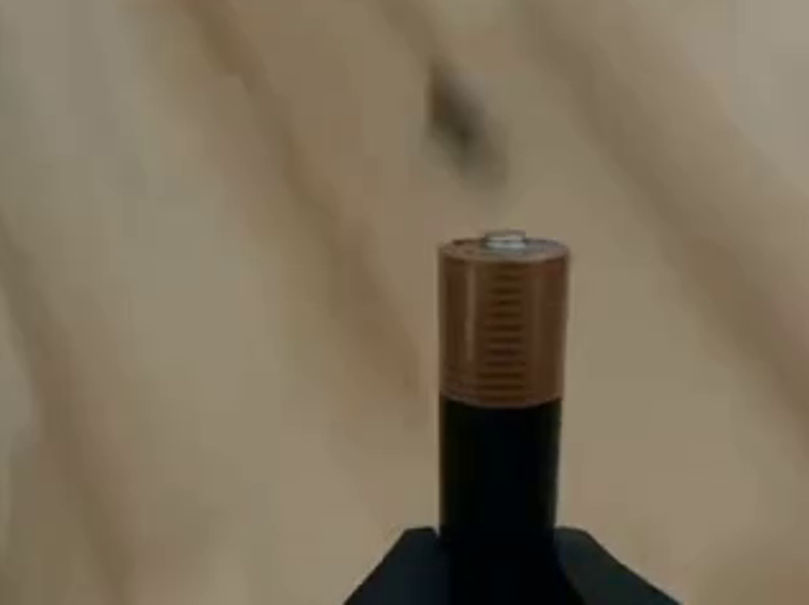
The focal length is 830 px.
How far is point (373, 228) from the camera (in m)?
0.35
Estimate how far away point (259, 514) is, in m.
0.31
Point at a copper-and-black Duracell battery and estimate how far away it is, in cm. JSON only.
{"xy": [501, 271], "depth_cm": 8.7}
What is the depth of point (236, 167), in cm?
37.2
